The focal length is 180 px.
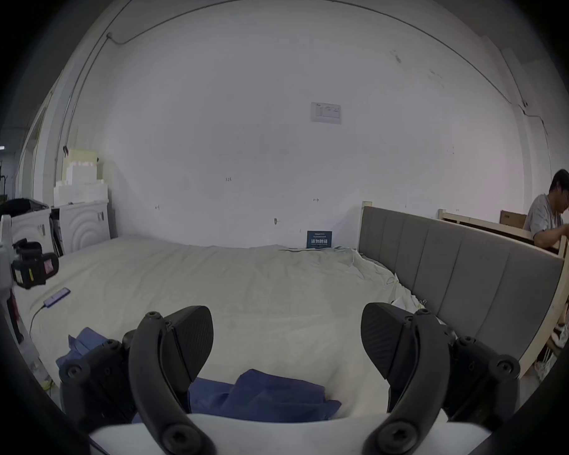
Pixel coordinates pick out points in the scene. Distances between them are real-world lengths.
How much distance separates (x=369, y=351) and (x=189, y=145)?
4.792ft

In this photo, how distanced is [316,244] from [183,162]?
1162 mm

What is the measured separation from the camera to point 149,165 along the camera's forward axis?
1146 mm

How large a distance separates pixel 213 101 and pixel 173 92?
1.470 feet

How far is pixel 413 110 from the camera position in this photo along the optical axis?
39.61 inches

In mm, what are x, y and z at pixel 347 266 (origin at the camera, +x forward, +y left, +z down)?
(823, -308, 193)

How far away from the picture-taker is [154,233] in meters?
1.250

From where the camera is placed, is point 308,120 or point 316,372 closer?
point 316,372

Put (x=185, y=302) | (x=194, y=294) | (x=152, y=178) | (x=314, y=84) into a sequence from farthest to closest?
(x=152, y=178)
(x=314, y=84)
(x=194, y=294)
(x=185, y=302)

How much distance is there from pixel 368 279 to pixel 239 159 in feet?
3.481

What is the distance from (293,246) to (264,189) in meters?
0.446

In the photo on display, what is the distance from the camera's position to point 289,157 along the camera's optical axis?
114.1cm

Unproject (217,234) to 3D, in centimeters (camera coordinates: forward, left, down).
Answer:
(123.8, 48.8, 5.0)

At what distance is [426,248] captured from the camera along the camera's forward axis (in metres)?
0.471

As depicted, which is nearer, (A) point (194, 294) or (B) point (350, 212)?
(A) point (194, 294)

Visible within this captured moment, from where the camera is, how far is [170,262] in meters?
0.817

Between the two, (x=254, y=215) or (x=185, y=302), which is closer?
(x=185, y=302)

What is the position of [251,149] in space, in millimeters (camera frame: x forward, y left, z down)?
(1131, 231, -535)

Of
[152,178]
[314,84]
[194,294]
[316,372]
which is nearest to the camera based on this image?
[316,372]

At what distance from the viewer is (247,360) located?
330 millimetres

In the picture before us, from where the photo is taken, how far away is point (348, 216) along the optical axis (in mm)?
1207

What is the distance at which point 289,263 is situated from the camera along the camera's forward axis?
89.8 cm

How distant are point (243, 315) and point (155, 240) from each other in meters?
1.133
